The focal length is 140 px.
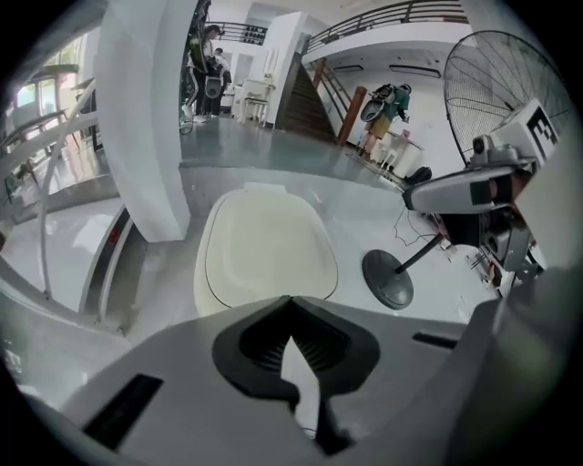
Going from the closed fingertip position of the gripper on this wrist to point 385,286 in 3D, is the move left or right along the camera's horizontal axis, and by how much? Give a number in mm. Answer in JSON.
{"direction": "right", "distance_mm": 505}

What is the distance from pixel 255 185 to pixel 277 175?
393mm

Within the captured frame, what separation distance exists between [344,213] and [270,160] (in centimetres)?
72.6

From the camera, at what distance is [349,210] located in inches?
43.21

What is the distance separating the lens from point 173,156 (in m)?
0.408

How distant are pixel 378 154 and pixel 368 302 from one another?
314.9cm

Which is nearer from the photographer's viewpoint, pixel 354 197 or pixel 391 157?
pixel 354 197

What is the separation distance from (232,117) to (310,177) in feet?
10.684

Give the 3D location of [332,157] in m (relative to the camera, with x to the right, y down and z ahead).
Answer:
(0.431, -0.785, 1.327)

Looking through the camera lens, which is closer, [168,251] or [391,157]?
[168,251]

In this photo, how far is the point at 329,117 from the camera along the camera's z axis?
2.605 meters

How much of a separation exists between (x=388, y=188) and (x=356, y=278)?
3.272ft

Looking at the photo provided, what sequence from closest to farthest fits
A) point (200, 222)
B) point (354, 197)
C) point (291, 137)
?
point (200, 222) → point (354, 197) → point (291, 137)

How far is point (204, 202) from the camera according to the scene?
645 mm

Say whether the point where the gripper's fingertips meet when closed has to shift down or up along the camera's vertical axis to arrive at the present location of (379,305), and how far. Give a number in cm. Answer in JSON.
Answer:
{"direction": "down", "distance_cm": 33.3}

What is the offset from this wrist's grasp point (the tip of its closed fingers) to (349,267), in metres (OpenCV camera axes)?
(0.314, 0.152, 0.607)

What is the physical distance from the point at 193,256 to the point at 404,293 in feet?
3.684

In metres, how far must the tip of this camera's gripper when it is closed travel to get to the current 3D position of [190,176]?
0.692

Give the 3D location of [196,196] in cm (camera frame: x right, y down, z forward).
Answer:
(-48.2, -17.4, 60.2)

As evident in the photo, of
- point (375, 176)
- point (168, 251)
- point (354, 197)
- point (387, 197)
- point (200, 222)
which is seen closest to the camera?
point (168, 251)

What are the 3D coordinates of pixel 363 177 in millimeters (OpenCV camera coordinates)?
(637, -464, 1083)

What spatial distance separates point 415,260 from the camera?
60.1 cm

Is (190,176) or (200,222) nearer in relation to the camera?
(190,176)

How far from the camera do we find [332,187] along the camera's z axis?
85.2cm

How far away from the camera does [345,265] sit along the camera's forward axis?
72.1cm

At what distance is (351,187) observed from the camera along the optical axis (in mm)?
907

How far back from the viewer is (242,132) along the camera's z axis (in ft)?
4.058
